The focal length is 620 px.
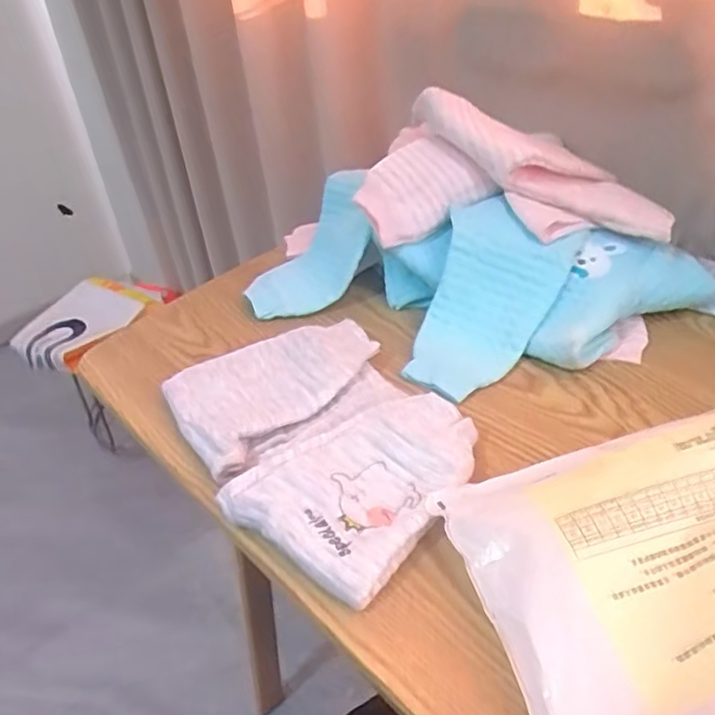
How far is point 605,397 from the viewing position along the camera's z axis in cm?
54.3

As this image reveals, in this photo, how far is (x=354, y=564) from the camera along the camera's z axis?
1.309ft

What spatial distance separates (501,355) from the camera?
1.925 feet

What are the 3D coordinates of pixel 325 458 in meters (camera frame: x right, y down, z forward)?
(-0.024, 0.076, 0.466)

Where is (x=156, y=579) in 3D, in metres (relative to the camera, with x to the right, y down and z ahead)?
(-0.430, 0.475, 1.333)

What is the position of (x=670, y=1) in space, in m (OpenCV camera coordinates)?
(0.306, -0.348, 0.608)

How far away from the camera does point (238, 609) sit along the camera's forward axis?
1.251 metres

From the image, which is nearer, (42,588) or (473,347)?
(473,347)

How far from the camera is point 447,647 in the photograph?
38.0 cm

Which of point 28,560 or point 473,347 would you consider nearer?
point 473,347

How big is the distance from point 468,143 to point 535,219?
0.097 meters

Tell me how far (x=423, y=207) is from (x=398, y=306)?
0.115 meters

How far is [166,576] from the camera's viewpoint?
1.334 m

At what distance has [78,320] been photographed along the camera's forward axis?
63.15 inches

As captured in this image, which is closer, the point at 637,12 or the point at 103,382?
the point at 103,382

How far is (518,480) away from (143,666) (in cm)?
104.4

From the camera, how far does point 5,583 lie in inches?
52.52

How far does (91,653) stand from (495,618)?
111.6 centimetres

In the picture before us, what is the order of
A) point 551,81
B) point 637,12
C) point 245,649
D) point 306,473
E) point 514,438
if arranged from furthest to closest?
point 245,649, point 551,81, point 637,12, point 514,438, point 306,473

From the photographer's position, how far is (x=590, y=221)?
2.020 feet

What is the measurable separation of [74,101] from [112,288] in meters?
0.492

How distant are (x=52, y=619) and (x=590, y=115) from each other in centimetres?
136.1

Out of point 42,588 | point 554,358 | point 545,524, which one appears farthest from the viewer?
point 42,588
